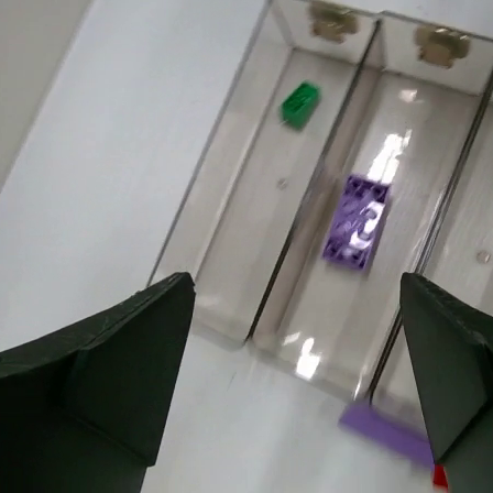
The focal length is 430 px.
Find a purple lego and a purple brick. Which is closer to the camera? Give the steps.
Purple lego: at (357, 220), depth ≈ 30.1 cm
Purple brick: at (387, 433), depth ≈ 26.9 cm
Comparison: 26.9 < 30.1
Answer: purple brick
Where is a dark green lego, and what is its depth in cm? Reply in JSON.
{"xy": [299, 105], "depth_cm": 33.1}
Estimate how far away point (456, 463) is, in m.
0.093
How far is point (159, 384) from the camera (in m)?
0.118
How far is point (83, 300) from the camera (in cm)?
35.8
